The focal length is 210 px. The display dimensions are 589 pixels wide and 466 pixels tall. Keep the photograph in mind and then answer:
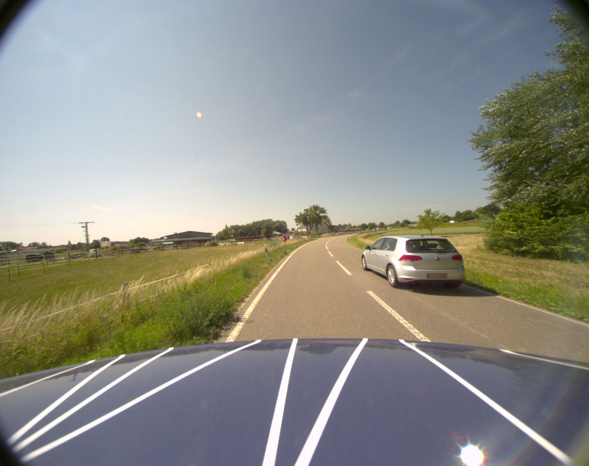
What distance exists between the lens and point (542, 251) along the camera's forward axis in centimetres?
1241

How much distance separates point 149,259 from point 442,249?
41286 millimetres

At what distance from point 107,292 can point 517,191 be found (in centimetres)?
2545

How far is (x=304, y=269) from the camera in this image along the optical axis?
9.46 metres

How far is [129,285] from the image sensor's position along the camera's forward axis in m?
13.6

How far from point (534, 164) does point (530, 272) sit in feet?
52.2

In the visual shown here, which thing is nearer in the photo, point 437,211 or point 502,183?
point 502,183

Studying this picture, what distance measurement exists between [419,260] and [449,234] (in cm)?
5485

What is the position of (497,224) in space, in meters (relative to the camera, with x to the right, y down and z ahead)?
(14.73, -0.82, 15.12)

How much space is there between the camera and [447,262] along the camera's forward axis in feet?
12.1

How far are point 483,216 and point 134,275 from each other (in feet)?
100

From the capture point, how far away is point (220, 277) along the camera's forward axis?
29.7 feet

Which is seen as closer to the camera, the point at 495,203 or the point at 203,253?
the point at 495,203

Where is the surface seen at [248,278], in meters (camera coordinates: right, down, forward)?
(-1.66, 1.50, 7.25)

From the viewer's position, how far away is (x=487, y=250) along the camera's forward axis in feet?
11.3

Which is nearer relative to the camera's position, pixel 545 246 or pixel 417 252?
pixel 417 252

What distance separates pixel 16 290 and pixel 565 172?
37.1m

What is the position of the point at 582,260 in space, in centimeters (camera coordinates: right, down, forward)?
(1569, 136, 1133)

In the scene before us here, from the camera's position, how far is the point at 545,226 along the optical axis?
12379 mm

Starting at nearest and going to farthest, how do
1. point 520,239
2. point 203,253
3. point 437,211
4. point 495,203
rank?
point 520,239 → point 495,203 → point 203,253 → point 437,211

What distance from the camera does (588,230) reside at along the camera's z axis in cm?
974

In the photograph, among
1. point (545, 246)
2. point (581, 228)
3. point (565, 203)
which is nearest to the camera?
point (581, 228)

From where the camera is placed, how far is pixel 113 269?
73.1 feet
